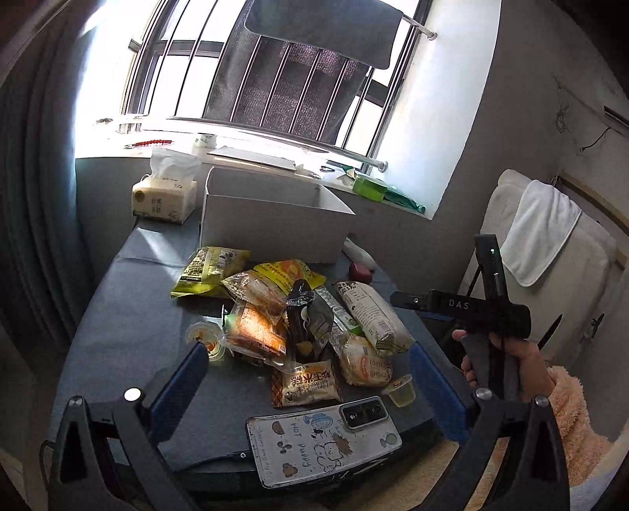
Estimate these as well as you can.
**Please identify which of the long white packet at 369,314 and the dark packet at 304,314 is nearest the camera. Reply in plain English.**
Of the long white packet at 369,314 and the dark packet at 304,314, the shallower in depth is the dark packet.

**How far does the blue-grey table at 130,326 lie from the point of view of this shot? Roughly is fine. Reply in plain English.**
From the viewpoint of this photo, the blue-grey table at 130,326 is 9 inches away.

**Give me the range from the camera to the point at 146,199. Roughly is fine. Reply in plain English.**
The z-distance from the camera to the point at 146,199 is 16 inches.

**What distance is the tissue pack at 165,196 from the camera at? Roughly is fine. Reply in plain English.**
The tissue pack at 165,196 has a depth from the camera of 17 inches.

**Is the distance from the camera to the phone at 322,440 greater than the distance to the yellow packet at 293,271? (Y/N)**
N

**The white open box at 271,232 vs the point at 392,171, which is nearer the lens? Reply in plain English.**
Of the point at 392,171 and the white open box at 271,232, the one nearer the lens is the white open box at 271,232.

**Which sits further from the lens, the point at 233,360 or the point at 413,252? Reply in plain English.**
Ranking the point at 413,252 and the point at 233,360 by depth, the farther comes out as the point at 413,252.

